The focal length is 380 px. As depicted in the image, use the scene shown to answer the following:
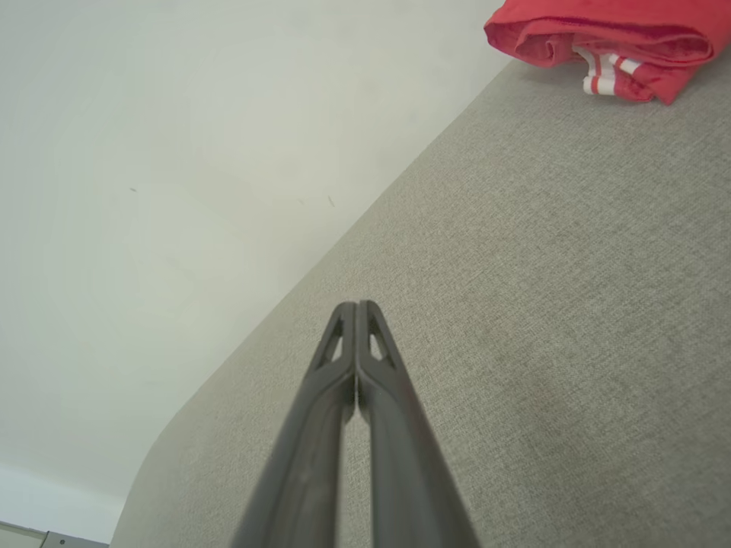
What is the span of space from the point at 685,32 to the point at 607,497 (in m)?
0.243

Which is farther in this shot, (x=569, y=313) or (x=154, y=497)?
(x=154, y=497)

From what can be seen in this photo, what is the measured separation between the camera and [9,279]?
652 mm

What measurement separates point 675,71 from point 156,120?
1.940 ft

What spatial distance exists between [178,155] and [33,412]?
0.710 meters

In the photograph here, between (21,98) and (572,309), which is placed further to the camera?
(21,98)

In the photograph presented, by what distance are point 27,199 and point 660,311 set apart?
803mm

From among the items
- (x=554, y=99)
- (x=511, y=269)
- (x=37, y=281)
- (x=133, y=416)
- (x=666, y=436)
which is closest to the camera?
(x=666, y=436)

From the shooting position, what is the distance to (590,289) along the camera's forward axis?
17.4cm

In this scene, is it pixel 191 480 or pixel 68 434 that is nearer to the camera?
pixel 191 480

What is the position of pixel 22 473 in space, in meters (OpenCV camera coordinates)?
(-0.849, 0.492, 0.859)

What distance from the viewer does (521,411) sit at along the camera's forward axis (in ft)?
0.542

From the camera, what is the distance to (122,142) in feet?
1.833

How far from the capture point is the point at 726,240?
14.3cm

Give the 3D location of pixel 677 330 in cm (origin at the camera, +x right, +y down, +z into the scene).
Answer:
(12.1, 2.2, 13.8)

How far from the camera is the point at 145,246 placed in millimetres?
637

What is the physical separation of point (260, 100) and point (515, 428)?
0.538 meters

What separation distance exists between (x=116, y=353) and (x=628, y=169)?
867 mm

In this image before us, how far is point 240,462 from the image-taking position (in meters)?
0.323

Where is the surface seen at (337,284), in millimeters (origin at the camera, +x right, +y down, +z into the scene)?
(-31, 11, 413)

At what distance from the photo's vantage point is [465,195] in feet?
1.033

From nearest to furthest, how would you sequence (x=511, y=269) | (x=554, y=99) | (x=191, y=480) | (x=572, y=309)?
1. (x=572, y=309)
2. (x=511, y=269)
3. (x=554, y=99)
4. (x=191, y=480)

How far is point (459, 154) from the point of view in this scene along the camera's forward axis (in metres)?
0.375
